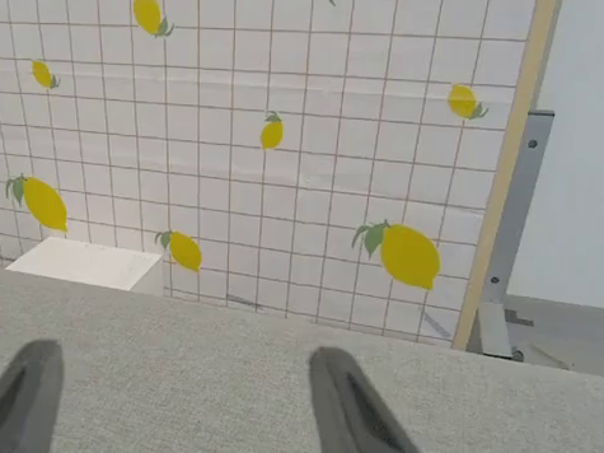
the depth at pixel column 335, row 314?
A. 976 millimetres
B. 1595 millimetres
A

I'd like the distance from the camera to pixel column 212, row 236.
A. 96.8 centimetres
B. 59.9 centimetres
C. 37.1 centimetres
A

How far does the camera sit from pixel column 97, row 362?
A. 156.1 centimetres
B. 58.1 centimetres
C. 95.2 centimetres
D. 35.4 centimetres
D

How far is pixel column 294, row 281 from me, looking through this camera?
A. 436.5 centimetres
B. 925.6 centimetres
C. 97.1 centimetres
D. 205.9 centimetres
C

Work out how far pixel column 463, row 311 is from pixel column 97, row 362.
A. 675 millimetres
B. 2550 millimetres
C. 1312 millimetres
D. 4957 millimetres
A

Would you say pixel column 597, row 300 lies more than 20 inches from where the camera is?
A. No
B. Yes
B

